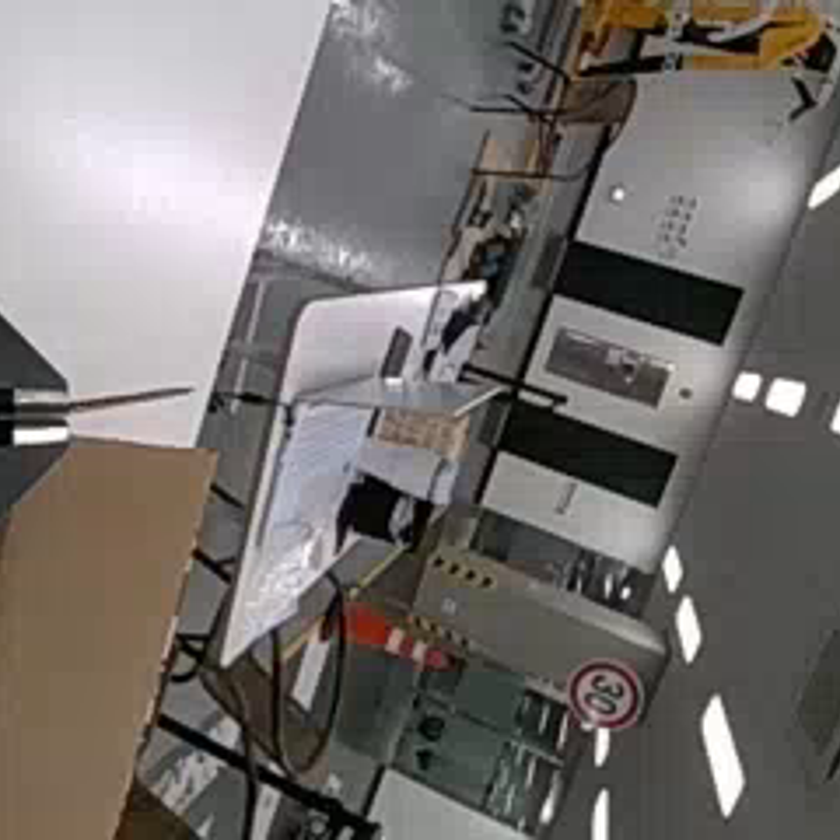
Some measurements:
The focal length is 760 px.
> 0.8 feet of clearance, enough for the round sign seen at 603,691?
No.
> Please report the distance between the lens and the round sign seen at 603,691. A rough figure will do.
The camera is separated from the round sign seen at 603,691 by 15 feet.
